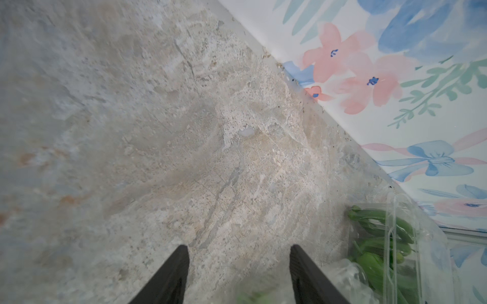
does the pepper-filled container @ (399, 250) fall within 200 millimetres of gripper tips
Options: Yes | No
No
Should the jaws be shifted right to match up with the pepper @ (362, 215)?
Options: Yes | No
Yes
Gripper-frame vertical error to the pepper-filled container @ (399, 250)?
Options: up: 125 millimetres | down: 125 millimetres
down: 125 millimetres
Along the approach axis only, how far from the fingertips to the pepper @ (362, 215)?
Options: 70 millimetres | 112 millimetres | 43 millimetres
112 millimetres
